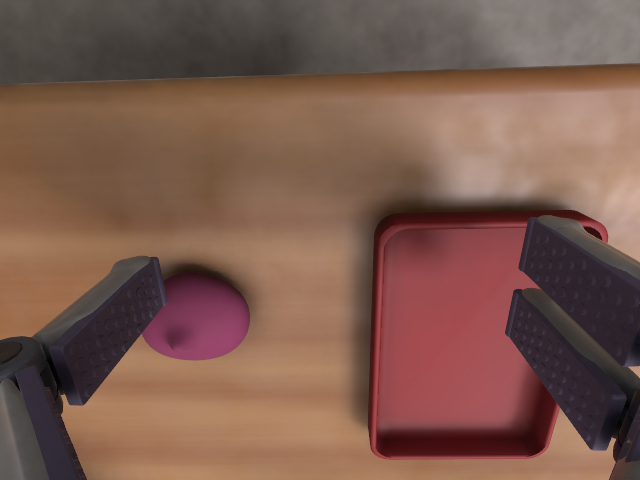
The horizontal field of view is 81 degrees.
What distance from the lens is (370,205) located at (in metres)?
0.160

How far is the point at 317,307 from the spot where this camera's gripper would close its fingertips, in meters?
0.054

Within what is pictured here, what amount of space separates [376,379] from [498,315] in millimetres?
65

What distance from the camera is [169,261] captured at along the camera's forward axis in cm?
17.2

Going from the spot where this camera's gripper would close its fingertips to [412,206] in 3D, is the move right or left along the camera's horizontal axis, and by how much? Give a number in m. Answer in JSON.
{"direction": "right", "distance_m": 0.034}

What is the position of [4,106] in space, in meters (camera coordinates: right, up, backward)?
(-0.124, 0.052, -0.147)

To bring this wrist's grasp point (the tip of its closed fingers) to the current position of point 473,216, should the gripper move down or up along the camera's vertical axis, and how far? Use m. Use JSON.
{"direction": "up", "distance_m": 0.023}

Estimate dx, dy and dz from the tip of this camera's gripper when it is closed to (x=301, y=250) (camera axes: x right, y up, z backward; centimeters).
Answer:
(-1.4, 0.9, -3.9)

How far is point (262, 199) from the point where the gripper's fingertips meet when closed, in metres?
0.052

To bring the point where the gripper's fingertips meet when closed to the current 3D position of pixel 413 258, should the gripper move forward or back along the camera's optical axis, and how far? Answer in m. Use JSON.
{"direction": "forward", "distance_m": 0.037}

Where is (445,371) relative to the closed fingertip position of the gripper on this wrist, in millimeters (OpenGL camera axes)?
(58, -53, -61)

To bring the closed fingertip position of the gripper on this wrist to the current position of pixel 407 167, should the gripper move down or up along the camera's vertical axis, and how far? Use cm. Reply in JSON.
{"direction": "up", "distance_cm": 4.3}

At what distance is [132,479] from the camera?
228 mm

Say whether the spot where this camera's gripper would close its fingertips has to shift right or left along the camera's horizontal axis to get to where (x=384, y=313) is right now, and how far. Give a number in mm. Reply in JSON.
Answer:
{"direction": "right", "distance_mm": 25}

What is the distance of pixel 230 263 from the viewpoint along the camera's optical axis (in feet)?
0.563

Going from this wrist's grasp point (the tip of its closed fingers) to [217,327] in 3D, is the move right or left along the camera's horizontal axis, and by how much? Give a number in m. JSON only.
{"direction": "left", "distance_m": 0.049}

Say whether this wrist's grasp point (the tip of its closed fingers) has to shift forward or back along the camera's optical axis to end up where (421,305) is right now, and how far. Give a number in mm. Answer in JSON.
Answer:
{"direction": "forward", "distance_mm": 46}

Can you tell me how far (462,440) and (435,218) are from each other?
13.0 cm

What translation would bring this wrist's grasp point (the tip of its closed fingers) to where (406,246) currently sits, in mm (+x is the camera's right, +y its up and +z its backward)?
(32, 10, -35)

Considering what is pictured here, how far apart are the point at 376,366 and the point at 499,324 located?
63 mm
